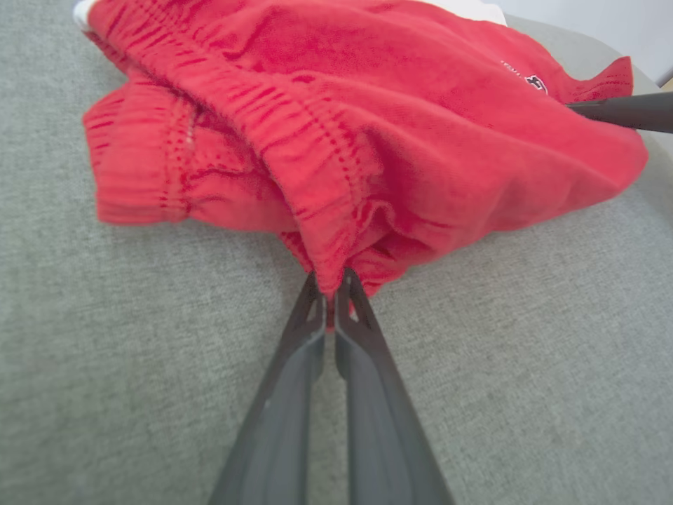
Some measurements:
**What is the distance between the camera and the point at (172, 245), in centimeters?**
9.6cm

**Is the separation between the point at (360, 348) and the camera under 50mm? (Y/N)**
N

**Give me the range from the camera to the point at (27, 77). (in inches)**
4.2in

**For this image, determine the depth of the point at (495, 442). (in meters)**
0.107m

